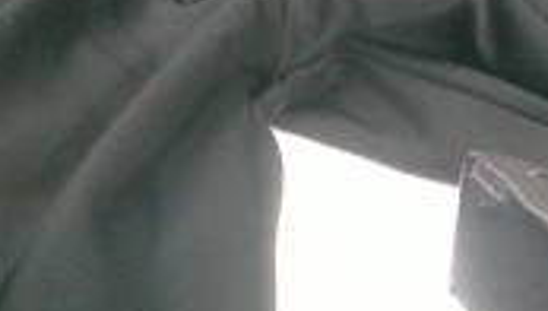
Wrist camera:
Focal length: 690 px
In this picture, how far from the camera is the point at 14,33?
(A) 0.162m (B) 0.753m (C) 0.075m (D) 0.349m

(A)

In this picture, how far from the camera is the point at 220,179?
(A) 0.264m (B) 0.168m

(B)

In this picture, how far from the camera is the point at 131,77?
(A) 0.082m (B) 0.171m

(B)

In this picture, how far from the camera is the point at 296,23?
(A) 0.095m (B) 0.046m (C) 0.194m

(C)

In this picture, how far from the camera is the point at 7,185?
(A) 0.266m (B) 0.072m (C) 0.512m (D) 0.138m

(D)

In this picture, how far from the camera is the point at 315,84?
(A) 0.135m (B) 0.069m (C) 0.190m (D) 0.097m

(C)

